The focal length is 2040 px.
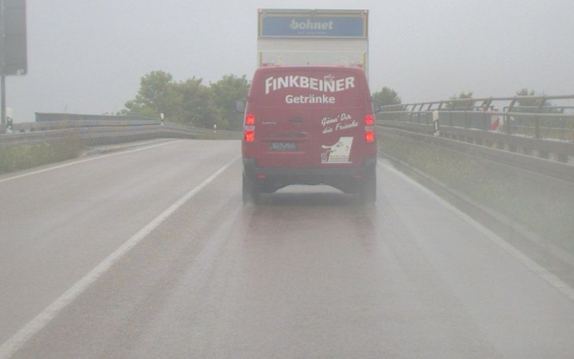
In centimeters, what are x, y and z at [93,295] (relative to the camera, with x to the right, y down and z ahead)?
(-142, 84, 1502)

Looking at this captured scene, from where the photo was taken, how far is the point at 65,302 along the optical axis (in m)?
14.5

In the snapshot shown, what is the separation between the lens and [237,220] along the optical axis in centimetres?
2398

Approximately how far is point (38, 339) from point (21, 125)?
3326cm

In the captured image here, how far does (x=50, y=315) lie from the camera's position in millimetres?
13703

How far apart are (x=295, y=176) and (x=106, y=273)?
10.5 metres

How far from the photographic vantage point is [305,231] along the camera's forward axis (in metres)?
21.8

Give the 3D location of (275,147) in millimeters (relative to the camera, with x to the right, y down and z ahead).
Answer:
(-150, -423, 26970)

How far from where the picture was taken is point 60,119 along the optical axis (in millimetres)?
51729

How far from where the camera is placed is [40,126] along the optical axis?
49.2 metres

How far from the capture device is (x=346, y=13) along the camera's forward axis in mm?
45649

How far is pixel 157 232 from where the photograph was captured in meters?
21.5

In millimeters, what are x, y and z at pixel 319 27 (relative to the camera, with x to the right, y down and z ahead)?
(736, -3409, 45869)

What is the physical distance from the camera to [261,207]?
26396 mm
